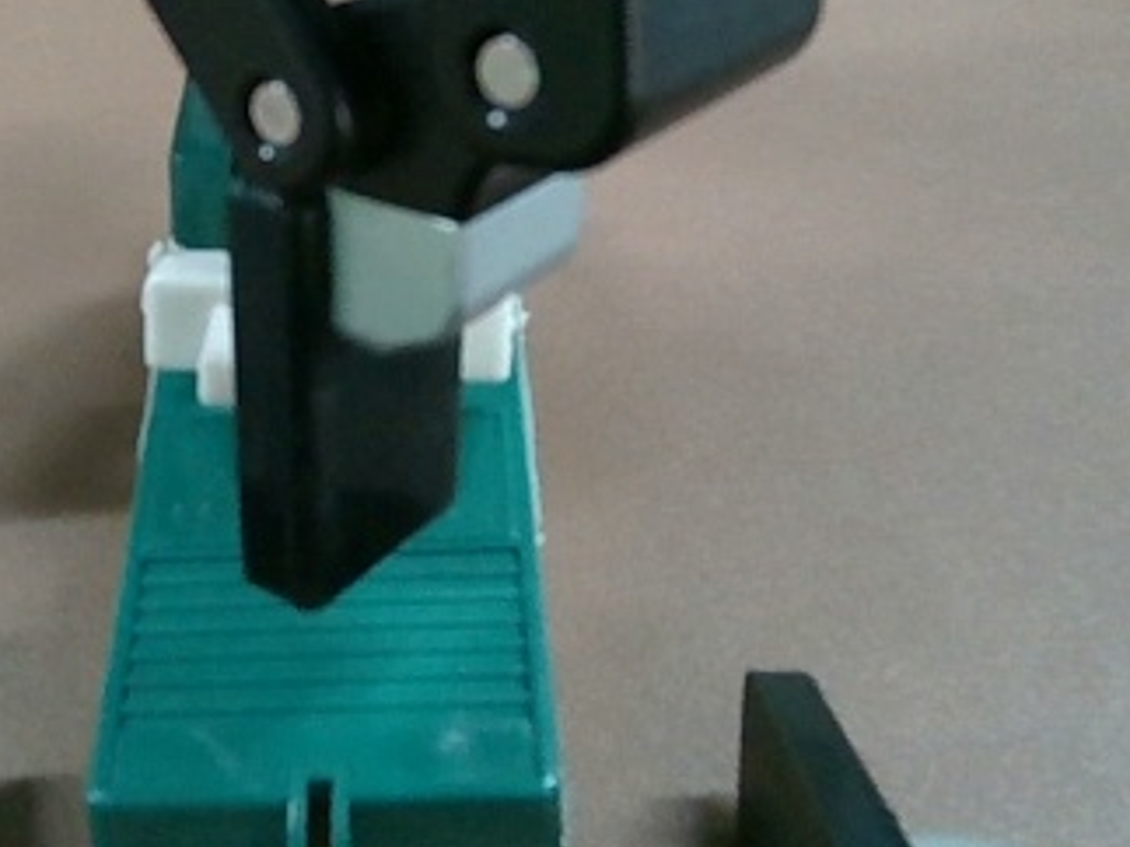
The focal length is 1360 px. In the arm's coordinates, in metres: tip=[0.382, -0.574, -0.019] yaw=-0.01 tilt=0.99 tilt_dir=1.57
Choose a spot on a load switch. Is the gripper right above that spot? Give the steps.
Load switch: at (327, 698)
Spot straight below the gripper: (335, 752)
Offset right in the picture ≈ 0.003 m
Offset up in the picture ≈ -0.020 m (as if seen from straight overhead; perspective puts the point's pixel above the landing spot)
Picture right, in the arm's axes = (cos(yaw), sin(yaw)) = (cos(-0.01), sin(-0.01)) = (1.000, -0.010)
Picture up, in the arm's axes = (-sin(yaw), cos(yaw)) = (0.010, 1.000)
Move = offset right · picture right + offset up · picture up = 0.003 · (1.000, -0.010) + (-0.020) · (0.010, 1.000) = (0.003, -0.020) m
Target = tip + move = (0.382, -0.574) + (0.003, -0.020) = (0.385, -0.594) m
Length of the move = √(0.003² + (-0.020)²) = 0.02022 m
Lined up (within 0.02 m)? 0.02022 ≥ 0.02, so no
